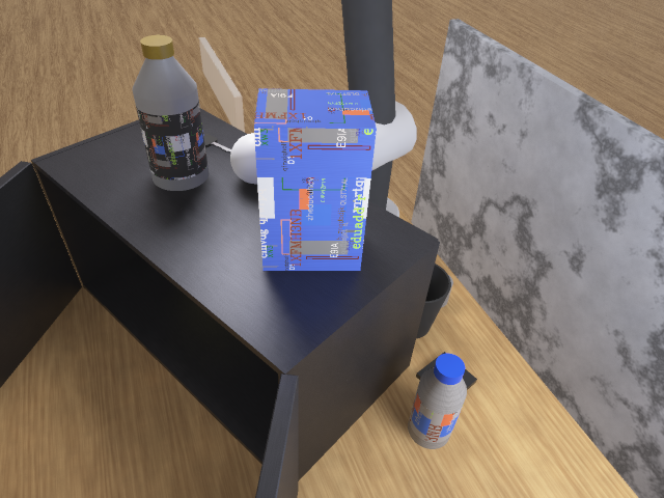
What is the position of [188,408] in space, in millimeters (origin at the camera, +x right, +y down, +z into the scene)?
(-173, 192, 616)

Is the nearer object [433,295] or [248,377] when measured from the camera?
[248,377]

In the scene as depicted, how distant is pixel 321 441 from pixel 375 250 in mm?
216

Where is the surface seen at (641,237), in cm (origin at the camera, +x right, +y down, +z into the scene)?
(44.2, -1.7, 72.8)

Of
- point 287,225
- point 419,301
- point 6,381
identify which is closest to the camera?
point 287,225

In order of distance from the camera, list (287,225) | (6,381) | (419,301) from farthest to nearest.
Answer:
1. (6,381)
2. (419,301)
3. (287,225)

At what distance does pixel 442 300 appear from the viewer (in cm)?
65.3

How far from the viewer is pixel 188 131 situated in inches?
21.16

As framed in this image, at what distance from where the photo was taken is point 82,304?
729mm

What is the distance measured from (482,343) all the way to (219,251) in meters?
0.401

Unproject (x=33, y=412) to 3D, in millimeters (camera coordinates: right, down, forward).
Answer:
(-352, 193, 603)

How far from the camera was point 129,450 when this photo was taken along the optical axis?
57.3 centimetres

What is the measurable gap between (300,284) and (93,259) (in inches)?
16.12

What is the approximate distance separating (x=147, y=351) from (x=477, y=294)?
2.434ft

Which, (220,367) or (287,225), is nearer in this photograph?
(287,225)

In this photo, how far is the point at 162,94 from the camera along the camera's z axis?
1.653 ft

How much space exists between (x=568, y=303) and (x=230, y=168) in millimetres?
632

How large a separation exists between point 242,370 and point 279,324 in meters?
0.237

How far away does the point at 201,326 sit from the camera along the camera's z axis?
0.699m

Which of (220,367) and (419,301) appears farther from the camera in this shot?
(220,367)

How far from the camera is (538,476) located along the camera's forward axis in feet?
1.878

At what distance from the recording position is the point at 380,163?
75.1 centimetres

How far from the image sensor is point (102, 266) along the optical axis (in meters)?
0.755
